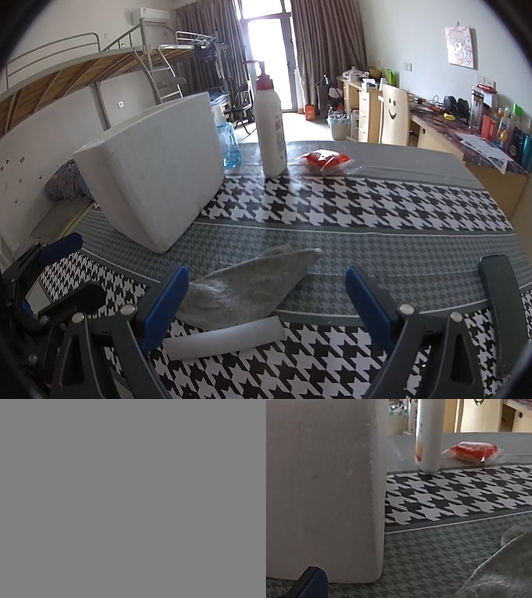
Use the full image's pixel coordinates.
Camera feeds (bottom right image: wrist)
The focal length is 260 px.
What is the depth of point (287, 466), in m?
0.143
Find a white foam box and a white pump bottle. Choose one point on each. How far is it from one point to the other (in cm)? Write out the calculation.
White foam box: at (289, 478), depth ≈ 14.7 cm
White pump bottle: at (430, 419), depth ≈ 35.0 cm
Gap across the image ≈ 12.7 cm
Depth gap = 35.0 − 14.7 = 20.3 cm
Total distance = √(gap across the image² + depth gap²) = √(12.7² + 20.3²) = 23.9 cm
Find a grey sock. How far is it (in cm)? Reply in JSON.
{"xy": [506, 578], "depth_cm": 22.4}
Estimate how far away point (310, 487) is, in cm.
15.3
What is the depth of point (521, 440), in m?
0.571
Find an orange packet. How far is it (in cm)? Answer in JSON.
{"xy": [472, 452], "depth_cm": 42.7}
